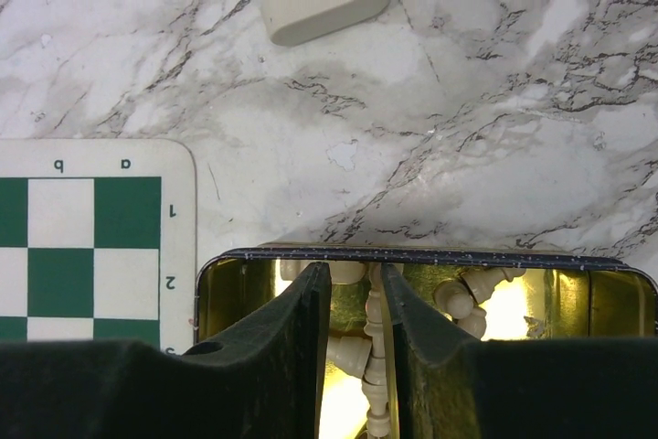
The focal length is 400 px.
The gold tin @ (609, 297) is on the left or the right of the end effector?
right
